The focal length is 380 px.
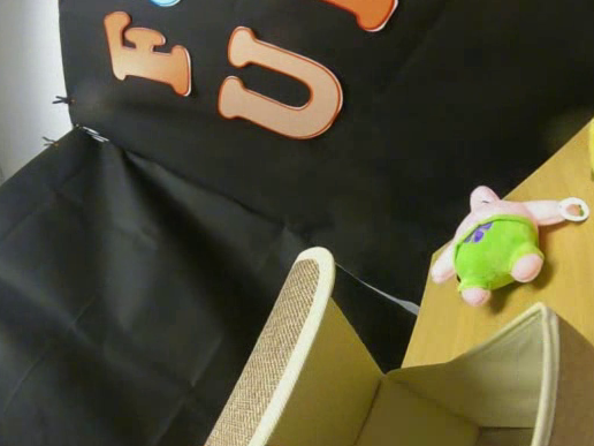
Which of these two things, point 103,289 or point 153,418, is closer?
point 153,418

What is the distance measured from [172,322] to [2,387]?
1.630ft

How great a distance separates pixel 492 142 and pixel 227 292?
2.619 ft

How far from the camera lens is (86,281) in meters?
0.922

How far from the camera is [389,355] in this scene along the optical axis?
3.357 feet

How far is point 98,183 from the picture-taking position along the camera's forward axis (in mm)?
1213

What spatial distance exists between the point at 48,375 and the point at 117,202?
2.231 feet

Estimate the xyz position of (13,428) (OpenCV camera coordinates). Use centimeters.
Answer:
(-65.4, 52.1, 56.4)

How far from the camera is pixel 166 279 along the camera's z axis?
3.202 ft

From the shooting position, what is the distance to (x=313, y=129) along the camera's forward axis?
0.937m

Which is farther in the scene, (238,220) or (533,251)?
(238,220)

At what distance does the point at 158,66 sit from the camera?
1003 millimetres

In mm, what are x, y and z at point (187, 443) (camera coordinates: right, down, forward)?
(-236, 563, 686)

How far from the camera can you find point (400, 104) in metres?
0.769

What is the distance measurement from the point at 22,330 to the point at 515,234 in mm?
1081

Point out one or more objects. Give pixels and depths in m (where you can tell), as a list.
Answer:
- black cloth wall (63,347): 0.760 m
- beige fabric storage box (554,441)

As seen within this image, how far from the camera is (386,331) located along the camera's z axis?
107.0cm

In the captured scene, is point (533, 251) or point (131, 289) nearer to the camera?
point (533, 251)
